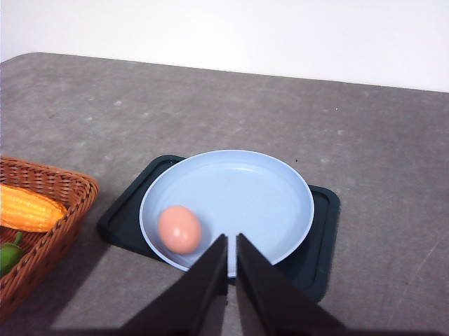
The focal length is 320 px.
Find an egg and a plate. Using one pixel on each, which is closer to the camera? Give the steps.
Egg: at (178, 224), depth ≈ 32.7 cm
Plate: at (243, 192), depth ≈ 40.8 cm
Compare the depths: 32.7 < 40.8
Closer: egg
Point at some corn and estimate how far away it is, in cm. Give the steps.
Position in the image: (27, 210)
Edge pixels: (25, 230), (34, 192)
Span in pixels = √((34 − 25)² + (230 − 192)²) = 39 px
Real span ≈ 4.3 cm
Depth = focal length × real span / span in pixels = 320 × 4.3 / 39 = 35.3 cm
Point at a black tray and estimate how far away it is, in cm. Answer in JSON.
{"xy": [306, 266], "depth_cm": 33.0}
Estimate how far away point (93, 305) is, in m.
0.308
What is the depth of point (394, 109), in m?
0.577
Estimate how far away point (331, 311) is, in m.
0.298
